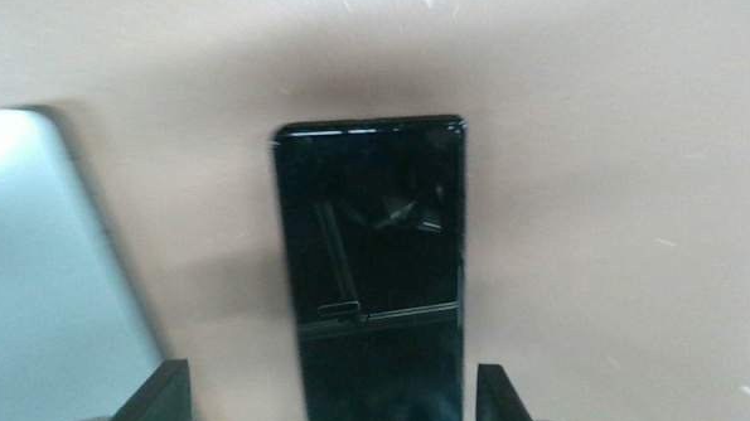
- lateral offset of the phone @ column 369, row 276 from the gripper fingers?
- 1.1 cm to the right.
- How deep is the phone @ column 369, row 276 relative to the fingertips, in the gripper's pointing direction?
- 2.4 cm.
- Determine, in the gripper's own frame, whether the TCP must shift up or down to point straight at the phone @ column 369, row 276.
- Up.
